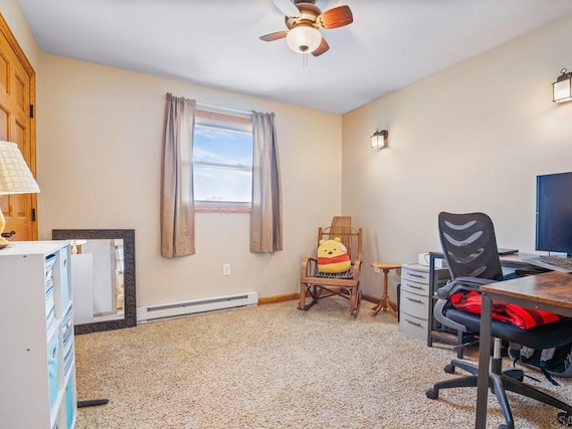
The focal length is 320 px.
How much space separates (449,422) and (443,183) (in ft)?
6.83

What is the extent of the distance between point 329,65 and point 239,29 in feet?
2.99

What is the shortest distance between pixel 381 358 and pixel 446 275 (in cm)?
94

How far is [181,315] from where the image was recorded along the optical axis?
327 cm

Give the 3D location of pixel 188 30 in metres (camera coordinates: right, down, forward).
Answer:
(-0.73, -1.38, 2.40)

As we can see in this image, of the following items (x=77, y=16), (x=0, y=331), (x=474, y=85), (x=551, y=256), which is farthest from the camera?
(x=474, y=85)

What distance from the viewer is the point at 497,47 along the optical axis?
2548mm

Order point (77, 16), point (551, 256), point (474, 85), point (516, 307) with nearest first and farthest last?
point (516, 307), point (551, 256), point (77, 16), point (474, 85)

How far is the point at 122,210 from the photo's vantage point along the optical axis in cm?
308

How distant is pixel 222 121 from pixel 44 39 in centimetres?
160

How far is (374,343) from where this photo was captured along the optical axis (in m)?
2.58

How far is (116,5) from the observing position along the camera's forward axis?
2.14 m

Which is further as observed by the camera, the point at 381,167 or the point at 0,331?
the point at 381,167

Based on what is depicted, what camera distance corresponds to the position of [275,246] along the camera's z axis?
12.3 feet

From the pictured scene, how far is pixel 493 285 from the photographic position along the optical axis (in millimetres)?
1281

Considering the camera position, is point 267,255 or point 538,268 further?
point 267,255

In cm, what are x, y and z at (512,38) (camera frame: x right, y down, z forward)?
(176, -137, 242)

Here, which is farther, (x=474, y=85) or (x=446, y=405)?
(x=474, y=85)

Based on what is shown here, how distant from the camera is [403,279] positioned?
2843 mm

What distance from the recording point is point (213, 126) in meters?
3.53

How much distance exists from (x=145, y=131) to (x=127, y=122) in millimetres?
171

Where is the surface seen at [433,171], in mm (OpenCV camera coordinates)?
(1456, -425, 3092)

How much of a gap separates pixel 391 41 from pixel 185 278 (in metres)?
2.90
